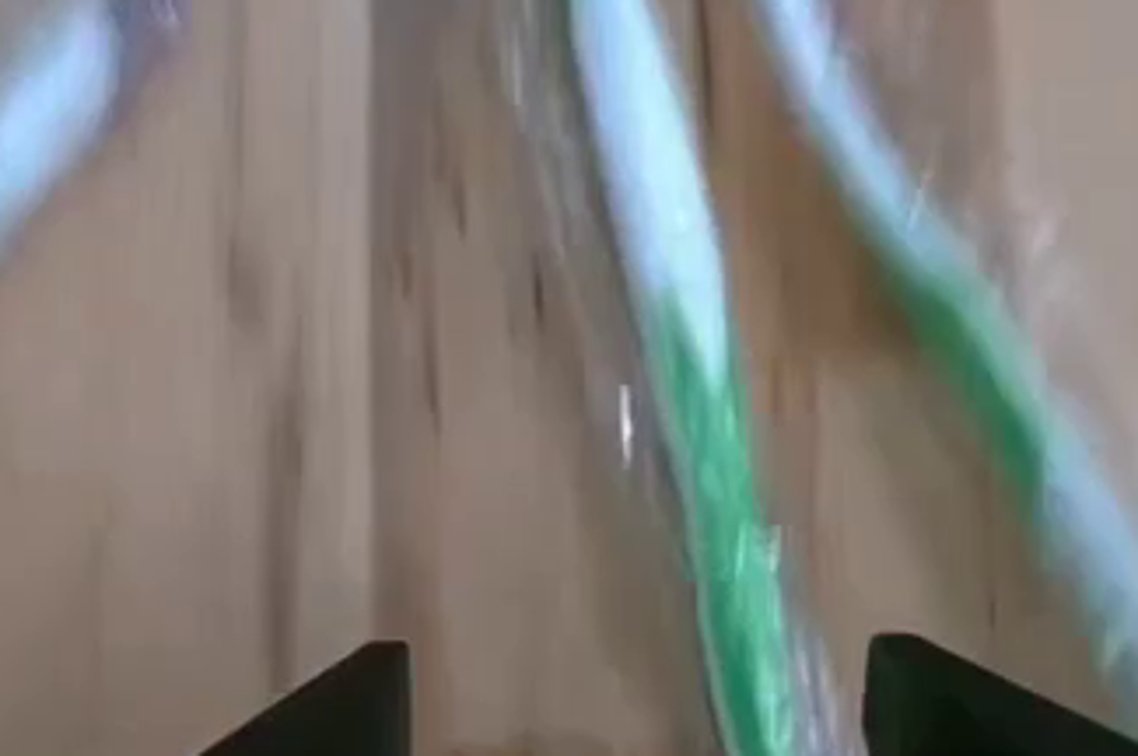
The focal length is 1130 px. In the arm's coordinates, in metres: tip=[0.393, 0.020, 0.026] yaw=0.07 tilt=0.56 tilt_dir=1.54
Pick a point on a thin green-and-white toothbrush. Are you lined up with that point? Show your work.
Thin green-and-white toothbrush: pixel (635, 96)
Where the gripper would land: (621, 679)
Error right in the picture: about 0.002 m
Error up in the picture: about 0.075 m
Picture right, in the arm's axes = (cos(yaw), sin(yaw)) = (cos(0.07), sin(0.07)) = (0.998, 0.070)
Picture up, in the arm's axes = (-sin(yaw), cos(yaw)) = (-0.070, 0.998)
Move = error right * picture right + error up * picture up = 0.002 * (0.998, 0.070) + 0.075 * (-0.070, 0.998) = (-0.003, 0.075) m
Goal = tip + move = (0.393, 0.020) + (-0.003, 0.075) = (0.390, 0.095) m
Distance to move = sqrt((-0.003)^2 + 0.075^2) = 0.075 m
Lined up (within 0.02 m)? 0.075 >= 0.02, so no
